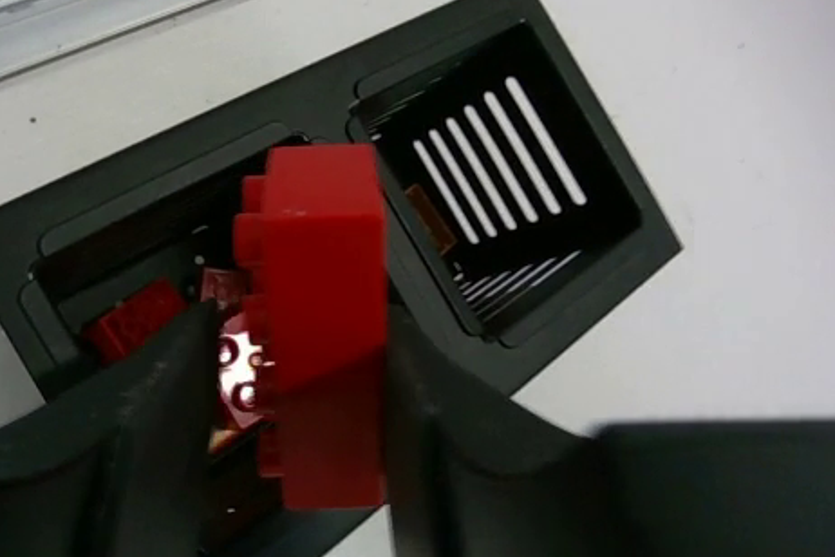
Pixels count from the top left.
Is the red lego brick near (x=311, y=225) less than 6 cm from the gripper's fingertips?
yes
